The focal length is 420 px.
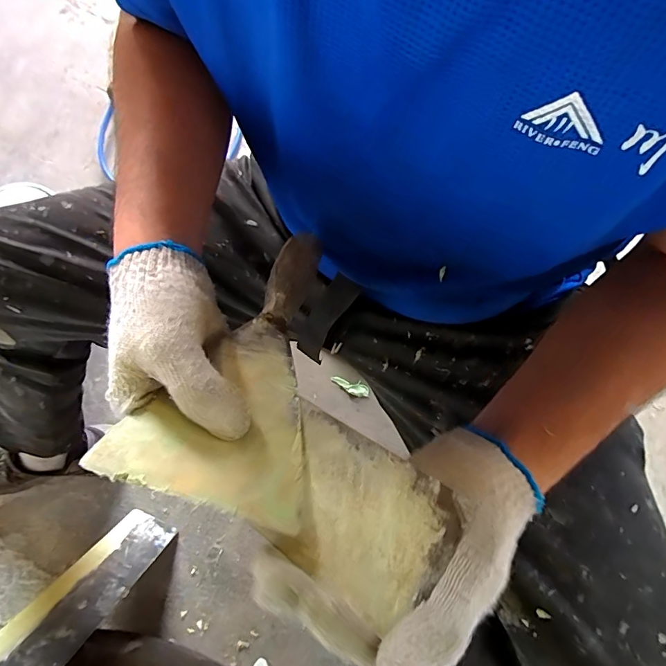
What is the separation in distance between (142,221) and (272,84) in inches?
4.48

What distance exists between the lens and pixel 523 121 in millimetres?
183

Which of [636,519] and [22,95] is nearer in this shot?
[636,519]

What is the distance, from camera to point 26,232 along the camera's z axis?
380mm

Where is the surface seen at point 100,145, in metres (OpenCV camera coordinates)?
(-0.492, -0.397, 0.886)

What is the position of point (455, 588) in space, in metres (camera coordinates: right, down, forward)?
(0.054, 0.113, 0.185)

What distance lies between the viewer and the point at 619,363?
256 mm

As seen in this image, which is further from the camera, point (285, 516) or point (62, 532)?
point (62, 532)

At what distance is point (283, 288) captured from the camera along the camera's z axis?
0.949ft

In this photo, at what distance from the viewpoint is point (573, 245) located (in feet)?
0.80

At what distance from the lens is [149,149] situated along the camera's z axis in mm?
281

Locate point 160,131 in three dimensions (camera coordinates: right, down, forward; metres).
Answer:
(-0.118, -0.138, 0.288)

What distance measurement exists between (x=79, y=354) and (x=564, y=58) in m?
0.56

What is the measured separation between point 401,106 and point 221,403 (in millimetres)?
178

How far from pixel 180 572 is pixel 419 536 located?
68.0cm

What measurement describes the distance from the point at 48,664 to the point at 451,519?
559 mm

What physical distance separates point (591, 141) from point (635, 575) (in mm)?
285

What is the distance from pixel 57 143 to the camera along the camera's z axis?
0.91 meters

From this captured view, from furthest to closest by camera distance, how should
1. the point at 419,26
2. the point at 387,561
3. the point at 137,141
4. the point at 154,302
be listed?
the point at 137,141
the point at 154,302
the point at 387,561
the point at 419,26

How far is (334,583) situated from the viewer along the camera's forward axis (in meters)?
0.20

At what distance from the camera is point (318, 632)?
0.18 metres

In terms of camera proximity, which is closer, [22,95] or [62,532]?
[62,532]

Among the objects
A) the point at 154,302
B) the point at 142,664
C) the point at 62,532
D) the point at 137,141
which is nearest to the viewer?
the point at 154,302
